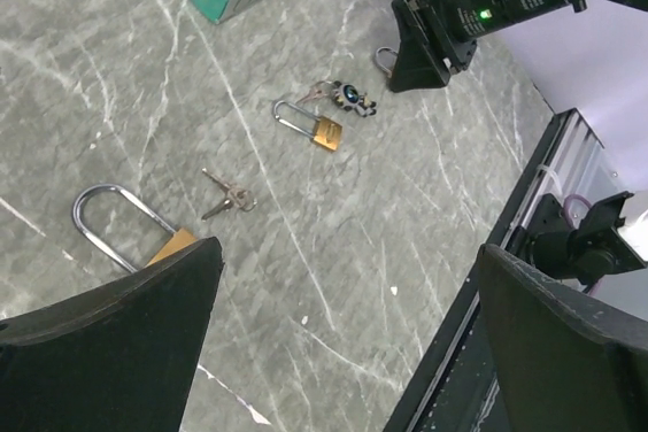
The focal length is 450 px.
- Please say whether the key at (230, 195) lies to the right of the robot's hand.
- no
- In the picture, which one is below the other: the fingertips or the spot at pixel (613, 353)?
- the spot at pixel (613, 353)
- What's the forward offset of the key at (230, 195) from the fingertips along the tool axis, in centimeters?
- 17.0 centimeters
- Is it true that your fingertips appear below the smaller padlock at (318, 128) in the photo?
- yes
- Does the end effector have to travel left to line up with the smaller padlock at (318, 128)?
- yes
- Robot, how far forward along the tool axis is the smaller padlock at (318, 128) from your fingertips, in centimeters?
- 26.0 centimeters
